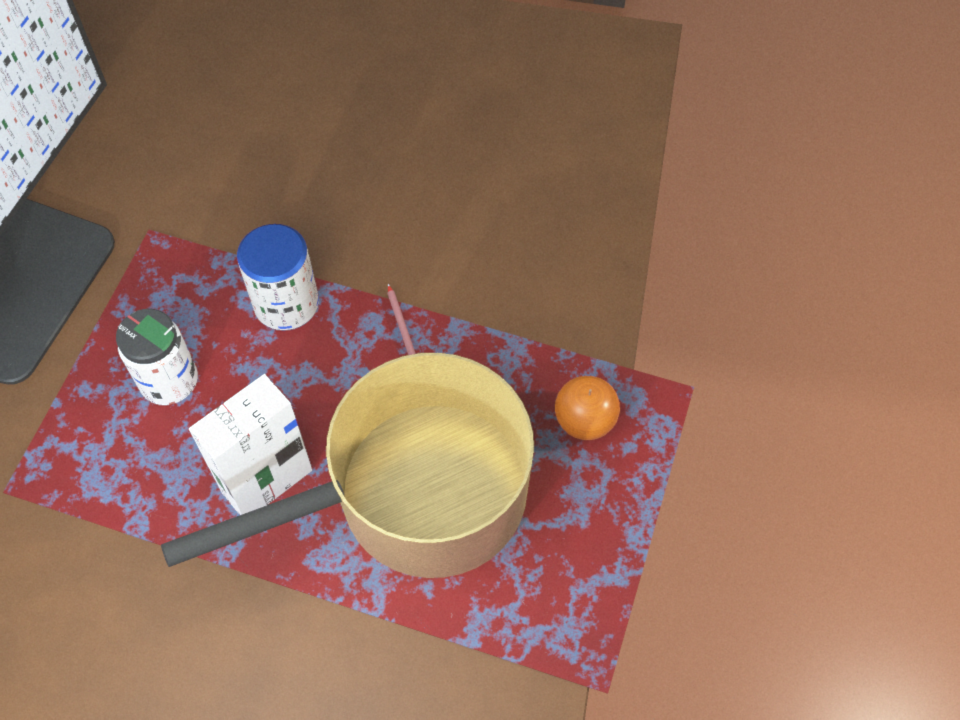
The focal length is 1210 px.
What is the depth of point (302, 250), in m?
1.277
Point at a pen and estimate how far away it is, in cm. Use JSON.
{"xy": [400, 321], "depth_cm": 135.4}
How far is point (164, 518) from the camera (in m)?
1.254
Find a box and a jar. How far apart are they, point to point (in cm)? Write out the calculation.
Box: at (253, 446), depth ~ 114.4 cm
Jar: at (156, 356), depth ~ 122.4 cm
Difference in the image plane ~ 14.2 cm
Depth difference = 122.4 - 114.4 = 8.0 cm
Total distance = sqrt(difference in the image plane**2 + depth difference**2) = sqrt(14.2**2 + 8.0**2) = 16.3 cm
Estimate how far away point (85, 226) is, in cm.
141.5
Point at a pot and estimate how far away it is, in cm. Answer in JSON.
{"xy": [412, 469], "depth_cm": 127.4}
